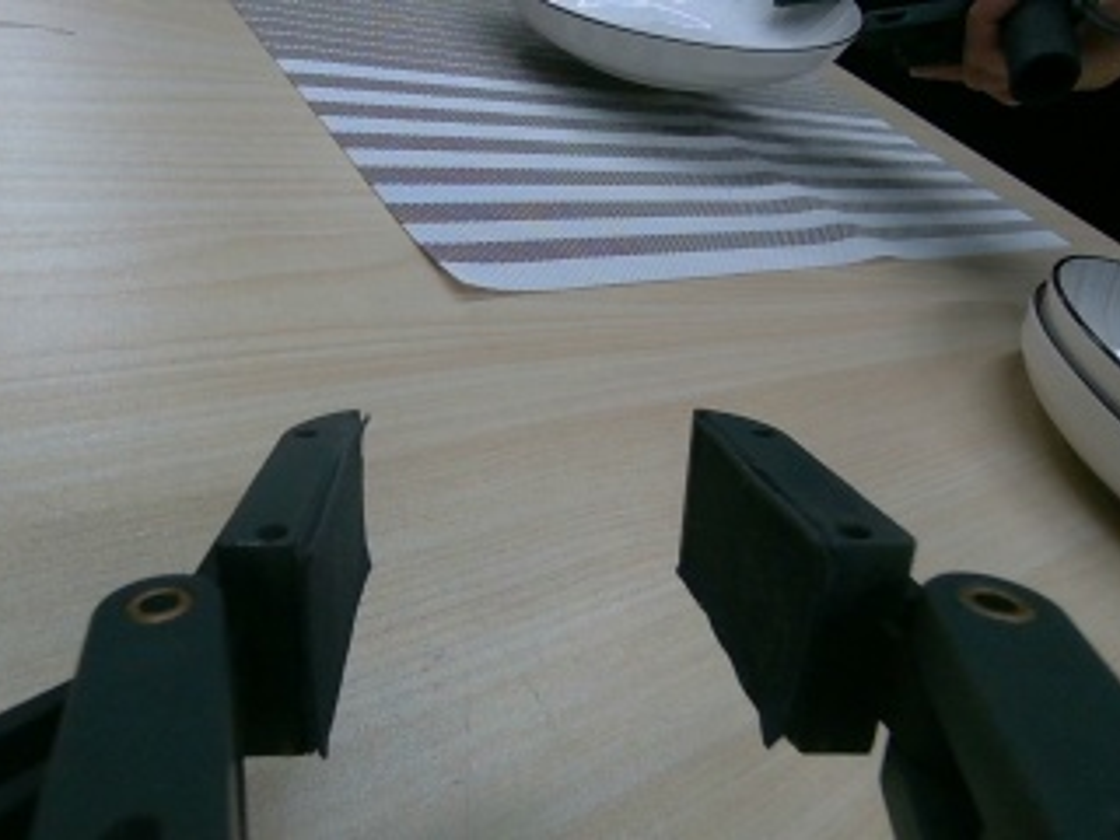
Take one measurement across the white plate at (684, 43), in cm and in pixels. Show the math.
Actual span: about 13.9 cm
Edges: (554, 45), (848, 45)
Span in pixels = 848 - 554 = 294 px
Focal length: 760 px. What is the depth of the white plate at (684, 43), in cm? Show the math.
Distance from the camera = focal length * actual span / span in pixels = 760 * 13.9 / 294 = 35.9 cm
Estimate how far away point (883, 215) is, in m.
0.386
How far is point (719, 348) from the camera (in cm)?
24.6
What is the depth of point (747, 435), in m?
0.093
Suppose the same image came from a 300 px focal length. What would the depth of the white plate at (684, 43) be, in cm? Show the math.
Distance from the camera = focal length * actual span / span in pixels = 300 * 13.9 / 294 = 14.2 cm
